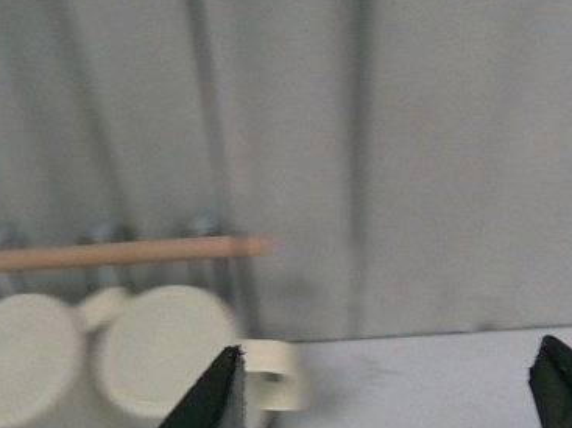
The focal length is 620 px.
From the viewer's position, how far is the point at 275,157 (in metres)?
0.401

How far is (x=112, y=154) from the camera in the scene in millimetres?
406

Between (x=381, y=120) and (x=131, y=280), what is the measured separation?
0.594ft

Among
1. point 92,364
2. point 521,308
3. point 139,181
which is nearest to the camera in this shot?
point 92,364

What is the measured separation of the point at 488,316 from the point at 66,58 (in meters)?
0.377

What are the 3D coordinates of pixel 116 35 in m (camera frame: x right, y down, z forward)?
(-0.093, -0.099, 0.345)

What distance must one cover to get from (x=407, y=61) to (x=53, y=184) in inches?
9.44

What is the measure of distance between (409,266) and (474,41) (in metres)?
0.182

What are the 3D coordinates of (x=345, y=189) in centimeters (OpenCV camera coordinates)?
(4.0, -1.7, 42.0)

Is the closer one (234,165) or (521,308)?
(234,165)

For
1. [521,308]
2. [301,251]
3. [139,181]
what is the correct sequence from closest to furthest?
[139,181] → [301,251] → [521,308]

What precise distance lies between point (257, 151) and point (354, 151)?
6.3cm

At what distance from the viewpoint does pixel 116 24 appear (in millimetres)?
341

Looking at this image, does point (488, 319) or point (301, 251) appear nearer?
point (301, 251)

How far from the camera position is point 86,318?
343 millimetres

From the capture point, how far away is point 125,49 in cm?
35.1

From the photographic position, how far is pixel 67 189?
418 mm

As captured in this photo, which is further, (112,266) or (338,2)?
(112,266)

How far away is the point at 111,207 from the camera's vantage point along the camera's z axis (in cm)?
43.1

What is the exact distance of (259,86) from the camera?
14.43 inches

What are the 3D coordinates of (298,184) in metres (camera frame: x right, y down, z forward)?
(0.009, -0.020, 0.416)

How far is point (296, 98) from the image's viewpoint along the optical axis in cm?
37.4

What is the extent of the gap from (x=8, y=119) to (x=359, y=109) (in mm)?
212
